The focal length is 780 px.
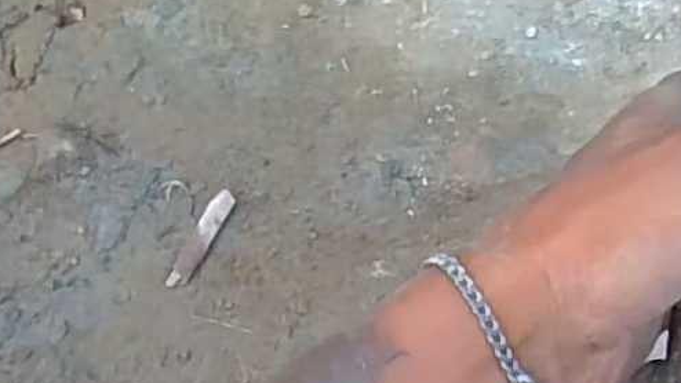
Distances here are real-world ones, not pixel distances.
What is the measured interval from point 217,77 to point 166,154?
8.7cm

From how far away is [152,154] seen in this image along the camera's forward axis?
694 millimetres

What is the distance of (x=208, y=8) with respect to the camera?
29.90 inches

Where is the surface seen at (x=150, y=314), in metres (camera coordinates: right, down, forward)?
(-0.145, 0.094, 0.622)

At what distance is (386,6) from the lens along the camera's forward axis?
74.6 cm

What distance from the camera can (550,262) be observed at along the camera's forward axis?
0.597 feet

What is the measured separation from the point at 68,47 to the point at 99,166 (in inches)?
5.27

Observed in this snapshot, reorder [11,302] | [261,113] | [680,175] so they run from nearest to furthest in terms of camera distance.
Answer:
[680,175]
[11,302]
[261,113]

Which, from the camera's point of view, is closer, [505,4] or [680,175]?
[680,175]

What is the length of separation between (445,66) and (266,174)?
0.188m

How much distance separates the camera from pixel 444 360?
18.0 cm

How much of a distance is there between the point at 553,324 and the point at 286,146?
20.48 inches

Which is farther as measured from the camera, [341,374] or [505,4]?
[505,4]

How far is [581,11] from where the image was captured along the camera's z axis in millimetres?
696

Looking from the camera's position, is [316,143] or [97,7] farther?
[97,7]

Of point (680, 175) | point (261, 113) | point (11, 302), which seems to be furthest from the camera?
point (261, 113)

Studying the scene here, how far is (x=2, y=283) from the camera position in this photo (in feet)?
2.110

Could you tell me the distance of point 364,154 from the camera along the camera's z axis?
676 mm

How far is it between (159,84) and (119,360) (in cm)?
25.2

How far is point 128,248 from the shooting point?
2.147 ft

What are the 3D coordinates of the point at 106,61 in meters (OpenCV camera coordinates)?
(-0.214, -0.121, 0.733)

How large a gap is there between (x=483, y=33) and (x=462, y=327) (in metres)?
0.565

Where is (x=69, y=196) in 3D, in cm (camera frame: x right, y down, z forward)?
(-22.6, 0.3, 67.9)
